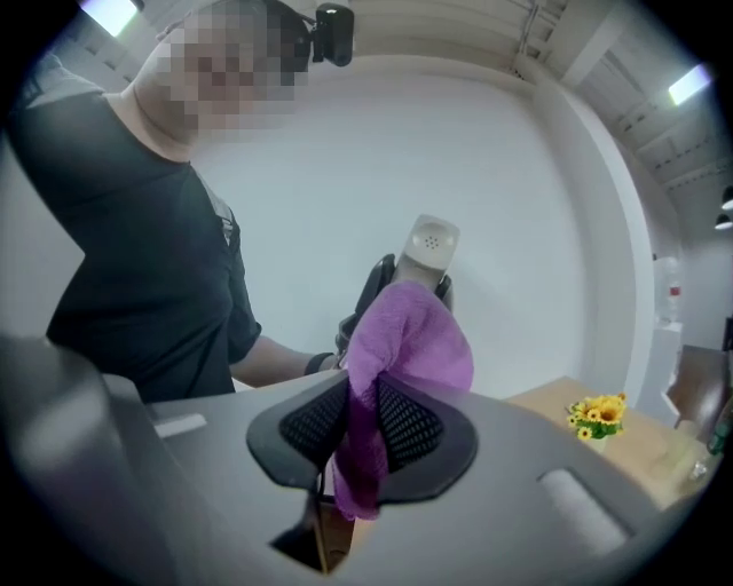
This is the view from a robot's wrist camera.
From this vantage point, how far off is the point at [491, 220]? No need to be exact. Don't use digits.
Twenty-three inches
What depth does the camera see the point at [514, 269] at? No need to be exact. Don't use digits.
Twenty-three inches
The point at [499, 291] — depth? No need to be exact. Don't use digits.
Twenty-three inches
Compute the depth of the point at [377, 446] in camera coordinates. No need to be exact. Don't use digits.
Four inches
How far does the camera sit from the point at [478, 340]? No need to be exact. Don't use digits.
Twenty-three inches
